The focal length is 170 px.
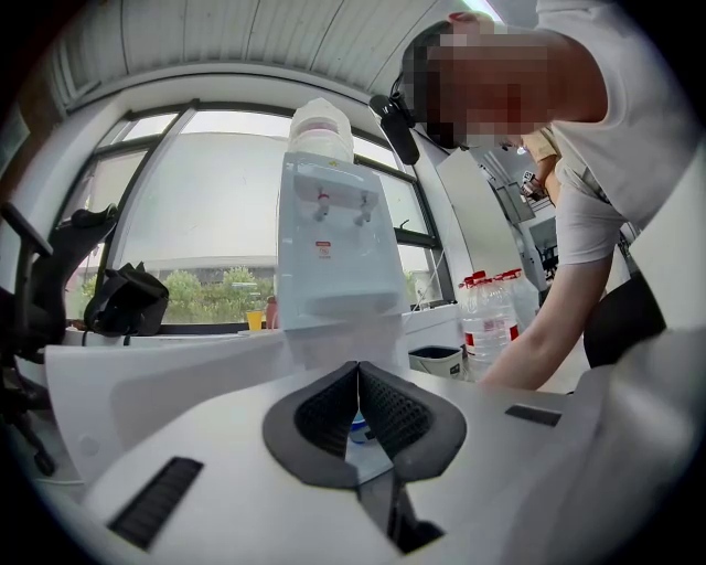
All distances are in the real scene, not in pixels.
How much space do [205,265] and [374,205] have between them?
941 millimetres

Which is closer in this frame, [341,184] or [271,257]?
[341,184]

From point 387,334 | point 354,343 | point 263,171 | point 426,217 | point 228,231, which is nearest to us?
point 354,343

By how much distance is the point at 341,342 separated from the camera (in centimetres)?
32.8

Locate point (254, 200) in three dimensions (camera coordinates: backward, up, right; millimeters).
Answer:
(-938, 537, -656)

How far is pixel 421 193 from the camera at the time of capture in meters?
1.69

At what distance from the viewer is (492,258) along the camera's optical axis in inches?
44.39

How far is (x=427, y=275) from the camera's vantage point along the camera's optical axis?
1.55 meters

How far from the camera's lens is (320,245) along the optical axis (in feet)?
1.17

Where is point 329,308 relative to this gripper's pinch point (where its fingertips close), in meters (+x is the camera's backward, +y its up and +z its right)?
(-0.180, 0.005, -0.051)

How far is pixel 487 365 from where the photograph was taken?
22.07 inches

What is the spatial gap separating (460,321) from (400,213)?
42.68 inches

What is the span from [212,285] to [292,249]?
795 mm

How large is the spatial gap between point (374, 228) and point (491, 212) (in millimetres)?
1349

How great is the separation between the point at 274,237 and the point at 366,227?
0.75 m

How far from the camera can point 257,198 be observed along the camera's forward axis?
951mm

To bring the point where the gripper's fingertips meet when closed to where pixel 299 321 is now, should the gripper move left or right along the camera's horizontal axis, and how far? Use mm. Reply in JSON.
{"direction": "left", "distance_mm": 100}

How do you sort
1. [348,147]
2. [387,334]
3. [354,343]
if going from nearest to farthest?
1. [354,343]
2. [387,334]
3. [348,147]

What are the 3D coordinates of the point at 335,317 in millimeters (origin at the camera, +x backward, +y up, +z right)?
(-298, -66, -32)

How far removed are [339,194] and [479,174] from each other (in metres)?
1.55

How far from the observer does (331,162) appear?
1.297ft

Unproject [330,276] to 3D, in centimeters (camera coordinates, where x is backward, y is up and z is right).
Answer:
(-34.5, 1.1, -4.9)

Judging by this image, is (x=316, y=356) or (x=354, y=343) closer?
(x=316, y=356)

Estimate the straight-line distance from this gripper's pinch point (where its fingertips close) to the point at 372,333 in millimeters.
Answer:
264

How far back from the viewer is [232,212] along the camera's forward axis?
2.822 ft

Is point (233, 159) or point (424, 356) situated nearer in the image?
point (424, 356)

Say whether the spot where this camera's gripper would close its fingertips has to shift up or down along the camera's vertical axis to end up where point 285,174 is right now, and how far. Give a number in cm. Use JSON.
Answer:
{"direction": "up", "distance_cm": 30.0}
